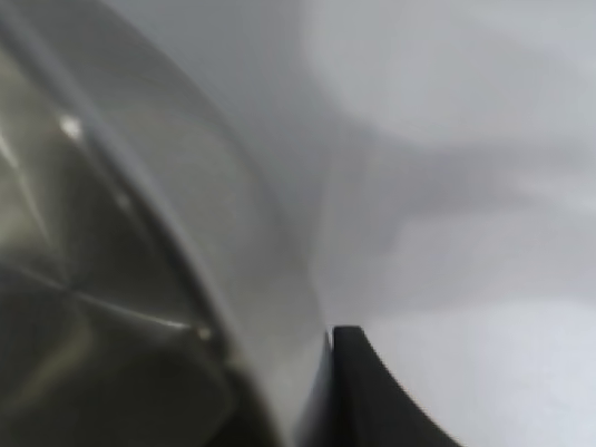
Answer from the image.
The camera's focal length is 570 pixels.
* **the point at (343, 68) observed depth (cm):** 16
* **the point at (322, 62) distance from lens (cm):** 16
* **est. distance the point at (333, 38) to the point at (497, 381) (cm):** 11
* **range to the point at (335, 308) (cm):** 17
* **line length the point at (343, 68) to the point at (335, 308) (cm):** 7
